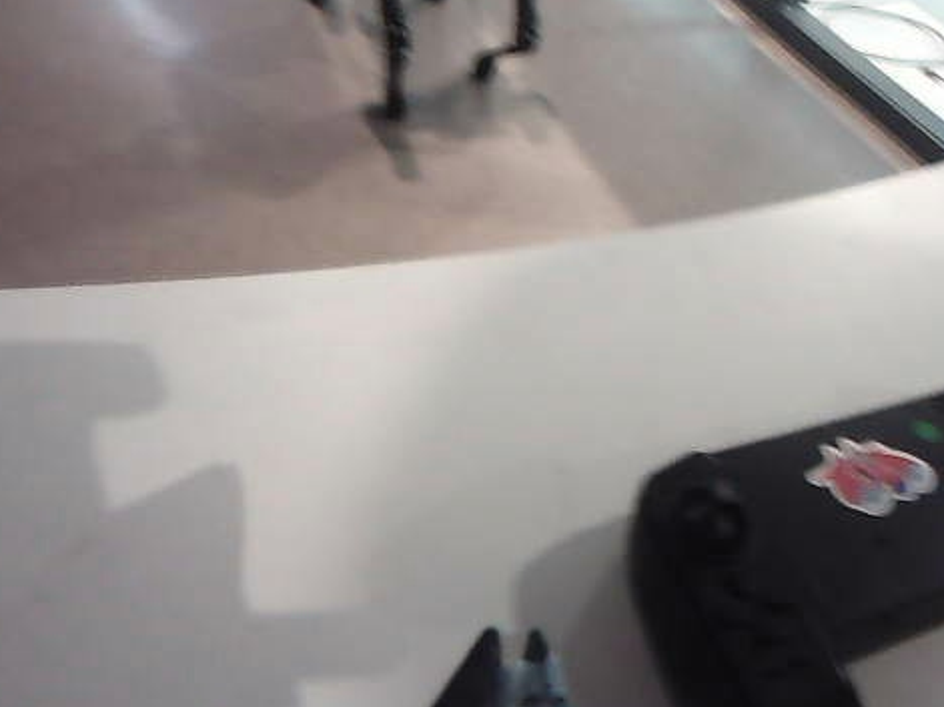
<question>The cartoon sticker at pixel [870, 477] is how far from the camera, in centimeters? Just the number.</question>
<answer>35.5</answer>
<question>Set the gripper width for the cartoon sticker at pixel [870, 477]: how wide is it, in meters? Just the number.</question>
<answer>0.039</answer>
